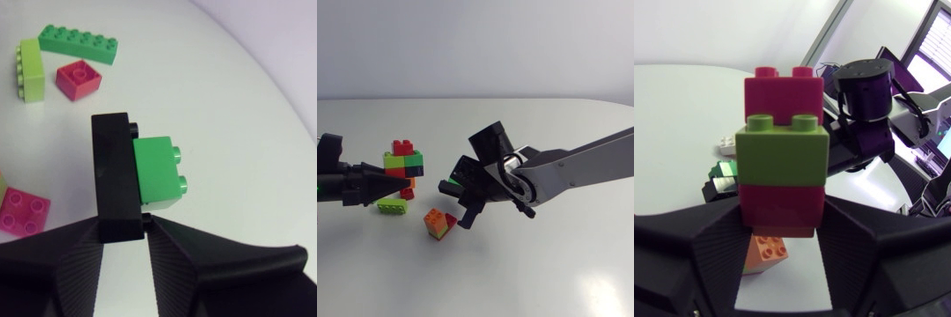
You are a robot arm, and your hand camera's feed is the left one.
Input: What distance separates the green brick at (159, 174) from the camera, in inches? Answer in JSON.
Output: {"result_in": 4.6}
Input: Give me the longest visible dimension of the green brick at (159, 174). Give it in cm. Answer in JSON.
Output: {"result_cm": 3.6}
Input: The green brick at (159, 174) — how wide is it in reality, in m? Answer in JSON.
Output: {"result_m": 0.022}
